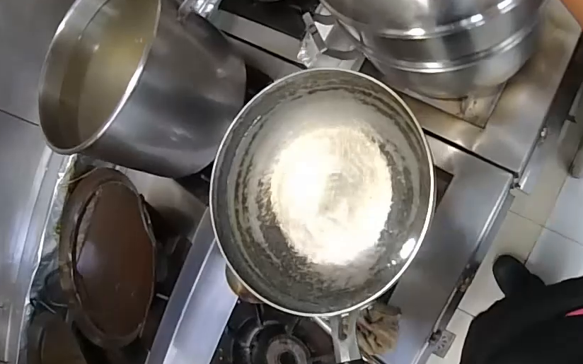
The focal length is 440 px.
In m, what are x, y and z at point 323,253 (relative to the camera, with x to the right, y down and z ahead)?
(0.036, 0.085, 0.519)

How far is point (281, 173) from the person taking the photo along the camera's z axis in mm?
563

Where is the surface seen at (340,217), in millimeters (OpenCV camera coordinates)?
(58, 42, 518)

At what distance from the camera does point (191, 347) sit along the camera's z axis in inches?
38.49

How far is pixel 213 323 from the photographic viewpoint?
963 mm

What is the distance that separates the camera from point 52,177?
99.7 cm

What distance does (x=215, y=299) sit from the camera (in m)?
0.96

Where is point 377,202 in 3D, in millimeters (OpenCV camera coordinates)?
(101, 25, 505)

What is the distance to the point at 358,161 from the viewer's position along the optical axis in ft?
1.72

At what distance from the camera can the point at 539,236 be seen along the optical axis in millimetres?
1249

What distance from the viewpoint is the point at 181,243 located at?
37.43 inches

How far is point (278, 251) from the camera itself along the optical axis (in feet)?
1.79
